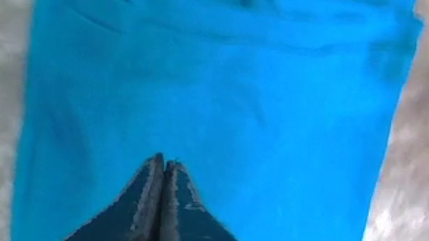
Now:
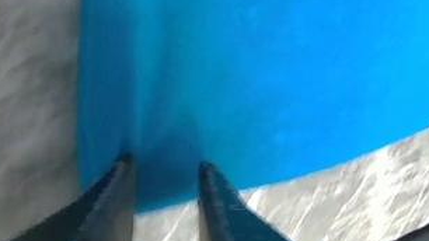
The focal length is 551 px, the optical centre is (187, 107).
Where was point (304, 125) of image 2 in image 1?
out of view
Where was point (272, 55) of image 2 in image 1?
out of view
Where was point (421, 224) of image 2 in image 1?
out of view
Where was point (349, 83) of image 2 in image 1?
out of view
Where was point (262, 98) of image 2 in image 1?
out of view
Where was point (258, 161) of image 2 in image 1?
out of view
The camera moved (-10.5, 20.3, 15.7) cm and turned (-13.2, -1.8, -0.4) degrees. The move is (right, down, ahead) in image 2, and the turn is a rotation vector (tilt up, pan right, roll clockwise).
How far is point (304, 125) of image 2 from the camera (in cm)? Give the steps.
Same point in image 1: out of view, so can't triangulate
Depth by eye: about 18.1 cm
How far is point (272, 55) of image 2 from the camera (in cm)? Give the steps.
Same point in image 1: out of view, so can't triangulate
Depth by eye: about 15.8 cm
